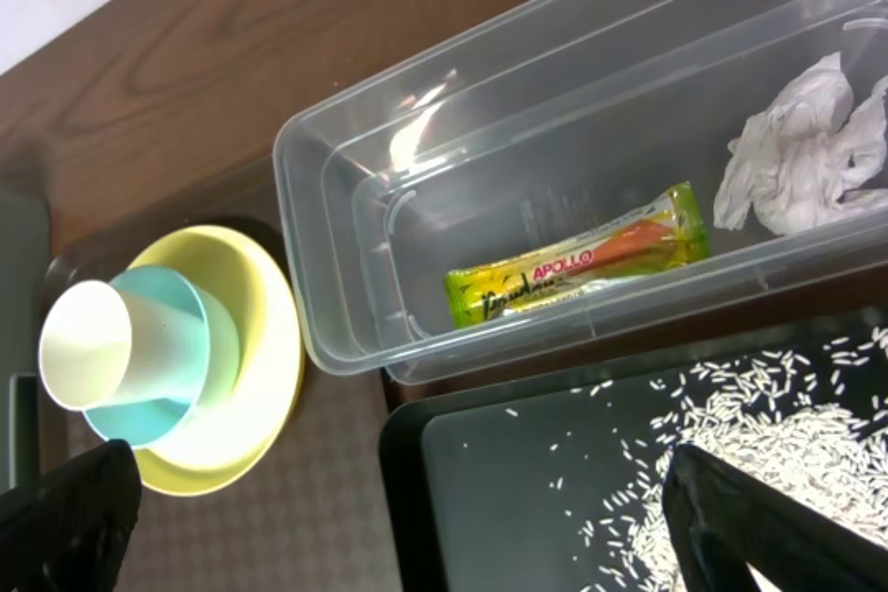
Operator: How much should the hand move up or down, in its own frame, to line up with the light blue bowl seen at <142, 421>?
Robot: For the arm to point straight at the light blue bowl seen at <142, 421>, its up/down shift in the tool frame is 15.5 centimeters down.
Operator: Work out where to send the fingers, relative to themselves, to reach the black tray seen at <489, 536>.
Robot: Should be 5.1 centimeters right, 17.2 centimeters down and 13.9 centimeters forward.
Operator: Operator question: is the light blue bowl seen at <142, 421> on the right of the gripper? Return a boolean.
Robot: false
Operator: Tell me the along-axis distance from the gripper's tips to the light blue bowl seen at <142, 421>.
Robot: Roughly 21.6 centimeters.
